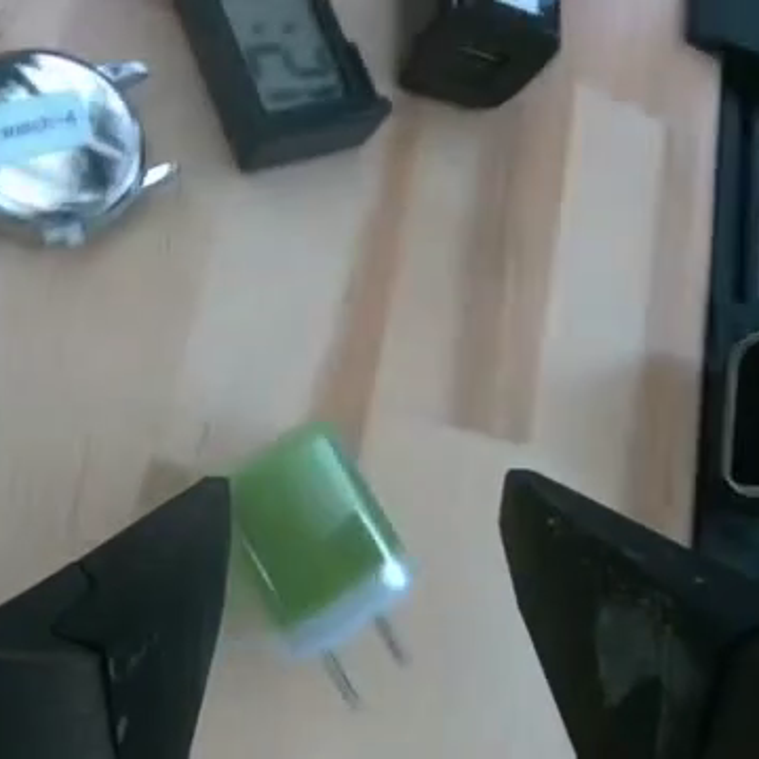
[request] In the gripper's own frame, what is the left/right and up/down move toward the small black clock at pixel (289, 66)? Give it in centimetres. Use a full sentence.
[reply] To center the small black clock at pixel (289, 66) on the tool axis, the gripper moves 1.5 centimetres to the left and 7.0 centimetres up.
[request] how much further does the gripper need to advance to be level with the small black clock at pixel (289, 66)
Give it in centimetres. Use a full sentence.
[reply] The approach depth from the fingertips to the small black clock at pixel (289, 66) is about 6.9 centimetres.
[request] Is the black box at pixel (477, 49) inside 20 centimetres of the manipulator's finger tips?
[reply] Yes.
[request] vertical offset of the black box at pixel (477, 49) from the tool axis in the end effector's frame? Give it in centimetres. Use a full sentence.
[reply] The TCP, moving up or down in the tool frame to center on the black box at pixel (477, 49), needs to go 7.5 centimetres up.
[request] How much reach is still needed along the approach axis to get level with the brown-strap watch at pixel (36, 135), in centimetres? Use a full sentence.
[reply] Counting only the direction the gripper points, the brown-strap watch at pixel (36, 135) is ahead of the jaw tips by 4.1 centimetres.
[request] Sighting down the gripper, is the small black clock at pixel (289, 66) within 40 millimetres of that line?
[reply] No.
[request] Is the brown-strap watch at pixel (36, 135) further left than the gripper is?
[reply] Yes.
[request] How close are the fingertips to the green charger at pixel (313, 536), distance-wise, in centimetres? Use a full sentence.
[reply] From the end effector fingertips to the green charger at pixel (313, 536) it is 1.2 centimetres.
